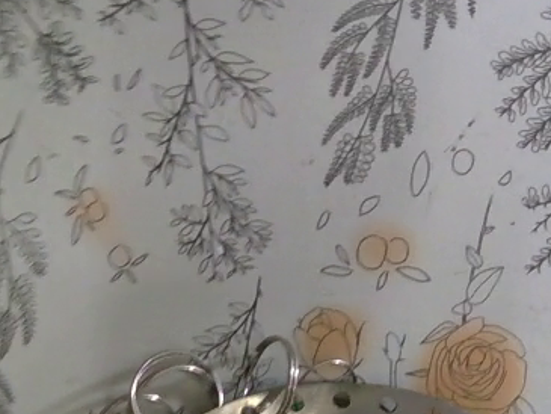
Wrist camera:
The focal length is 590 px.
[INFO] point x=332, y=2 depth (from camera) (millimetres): 148
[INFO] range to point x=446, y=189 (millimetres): 148
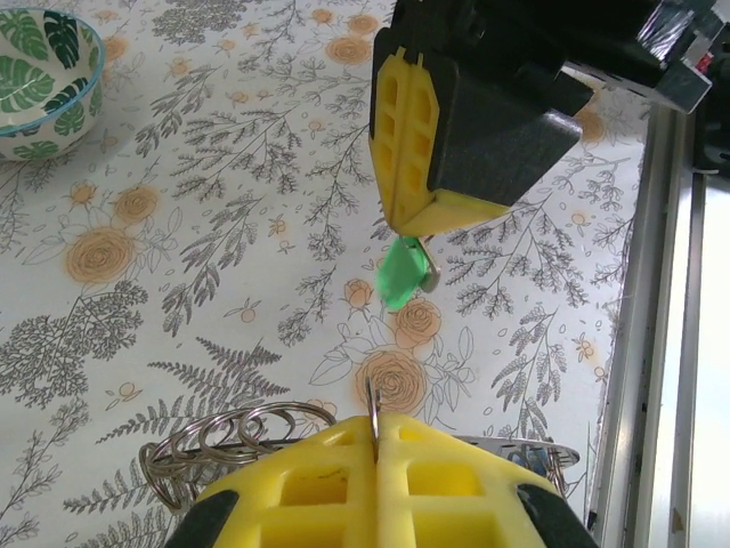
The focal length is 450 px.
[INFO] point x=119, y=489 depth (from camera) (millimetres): 212
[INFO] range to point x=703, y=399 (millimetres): 247
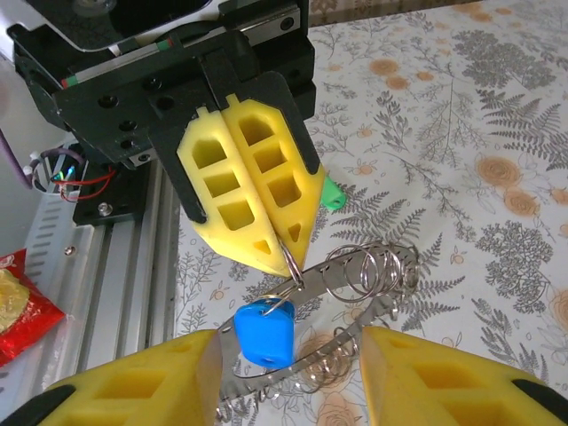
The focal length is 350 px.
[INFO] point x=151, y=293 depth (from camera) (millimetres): 302
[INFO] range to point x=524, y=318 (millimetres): 256
